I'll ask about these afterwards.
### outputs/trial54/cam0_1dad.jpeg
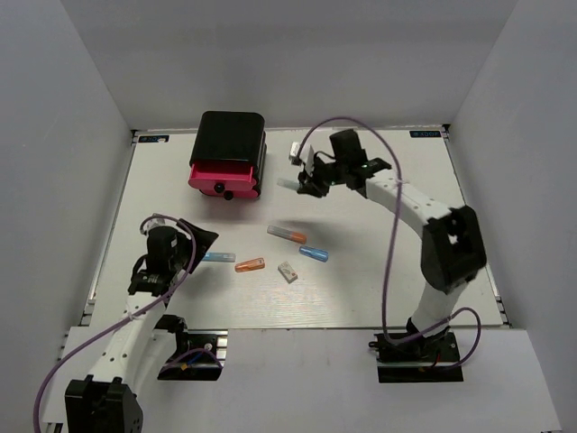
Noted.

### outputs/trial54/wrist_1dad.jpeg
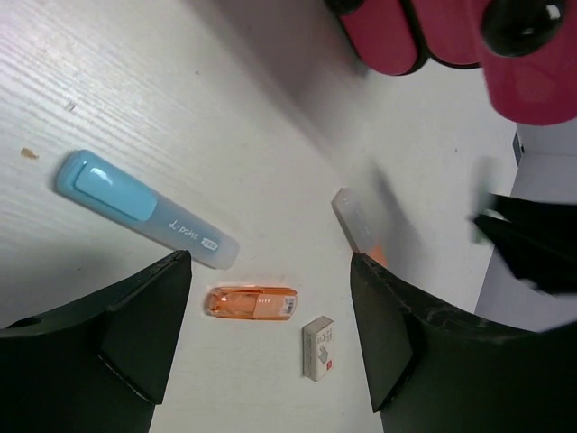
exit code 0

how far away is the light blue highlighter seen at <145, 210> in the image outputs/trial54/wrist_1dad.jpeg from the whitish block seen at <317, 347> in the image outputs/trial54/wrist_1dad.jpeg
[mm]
Approximately 216 millimeters.
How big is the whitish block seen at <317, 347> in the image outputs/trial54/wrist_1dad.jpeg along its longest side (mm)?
Maybe 61 millimeters.
